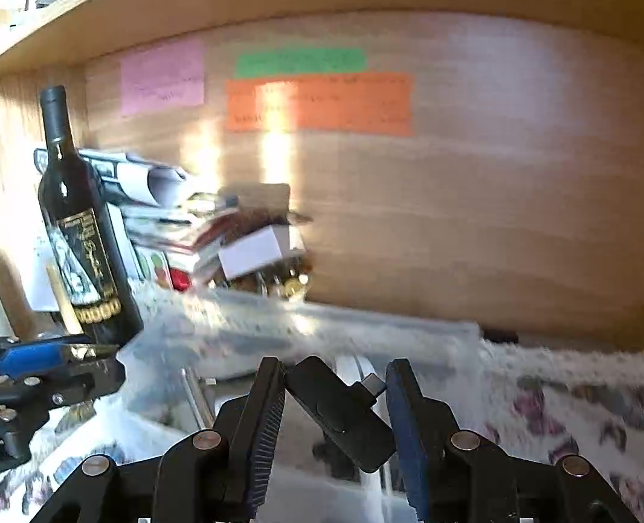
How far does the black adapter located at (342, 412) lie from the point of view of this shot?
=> Approximately 11.4 cm.
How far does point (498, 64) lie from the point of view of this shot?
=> Approximately 28.7 cm.
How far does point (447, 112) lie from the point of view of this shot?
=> Approximately 32.5 cm.
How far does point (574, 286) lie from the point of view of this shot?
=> Approximately 34.4 cm.
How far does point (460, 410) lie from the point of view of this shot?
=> Approximately 28.0 cm.
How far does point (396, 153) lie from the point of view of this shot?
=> Approximately 35.9 cm.
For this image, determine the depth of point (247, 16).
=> Approximately 31.4 cm.
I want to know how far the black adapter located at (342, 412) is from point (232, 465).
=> Approximately 5.2 cm.
